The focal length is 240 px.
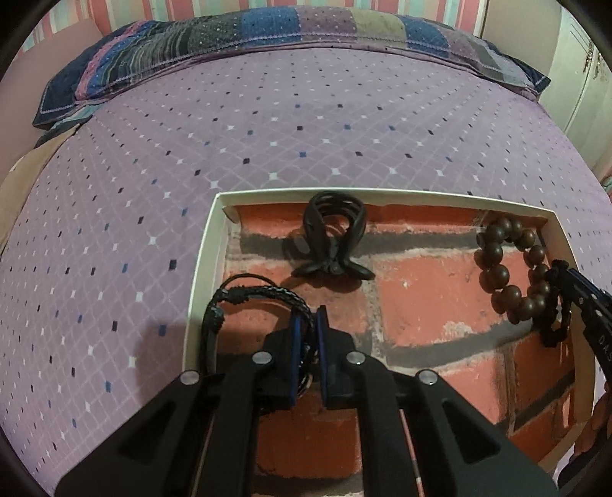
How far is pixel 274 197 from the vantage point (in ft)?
0.481

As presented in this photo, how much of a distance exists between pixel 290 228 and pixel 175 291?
95 mm

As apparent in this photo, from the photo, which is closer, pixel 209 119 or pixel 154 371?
pixel 154 371

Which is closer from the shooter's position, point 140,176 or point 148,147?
point 140,176

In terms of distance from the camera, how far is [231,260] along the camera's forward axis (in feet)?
0.507

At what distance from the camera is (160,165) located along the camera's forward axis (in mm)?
220

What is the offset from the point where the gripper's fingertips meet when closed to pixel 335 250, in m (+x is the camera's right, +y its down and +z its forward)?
(0.016, -0.035, -0.003)

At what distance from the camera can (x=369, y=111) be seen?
25.7 cm

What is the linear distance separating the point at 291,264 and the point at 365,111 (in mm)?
228

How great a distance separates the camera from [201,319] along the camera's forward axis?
0.114 m

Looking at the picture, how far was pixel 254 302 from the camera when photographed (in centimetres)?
14.2

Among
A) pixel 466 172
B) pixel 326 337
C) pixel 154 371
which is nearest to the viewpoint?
pixel 326 337

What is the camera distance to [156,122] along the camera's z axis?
27.9cm

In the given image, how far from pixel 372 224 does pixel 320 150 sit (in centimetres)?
9.5

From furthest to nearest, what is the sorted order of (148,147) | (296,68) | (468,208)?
(296,68) > (148,147) > (468,208)

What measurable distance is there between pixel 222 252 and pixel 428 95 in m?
0.425

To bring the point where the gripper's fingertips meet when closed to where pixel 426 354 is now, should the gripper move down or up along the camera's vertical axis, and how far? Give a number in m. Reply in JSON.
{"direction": "down", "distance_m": 0.030}

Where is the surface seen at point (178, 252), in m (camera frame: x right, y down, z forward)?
(-0.099, 0.001, 0.162)

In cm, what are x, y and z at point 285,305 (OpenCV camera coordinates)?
(-1.3, 3.3, 14.1)

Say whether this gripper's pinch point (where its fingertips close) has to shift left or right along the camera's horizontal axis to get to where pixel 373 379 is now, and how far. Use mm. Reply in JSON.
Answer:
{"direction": "right", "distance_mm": 20}

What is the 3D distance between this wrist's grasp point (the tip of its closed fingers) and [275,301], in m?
0.022

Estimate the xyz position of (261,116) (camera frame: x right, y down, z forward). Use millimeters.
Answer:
(-56, -166, 253)

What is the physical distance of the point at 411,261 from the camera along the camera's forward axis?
0.506 ft

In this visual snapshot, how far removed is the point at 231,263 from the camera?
0.154m

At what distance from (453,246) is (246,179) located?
181 mm

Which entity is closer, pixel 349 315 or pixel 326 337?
pixel 326 337

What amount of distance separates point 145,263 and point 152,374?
0.290ft
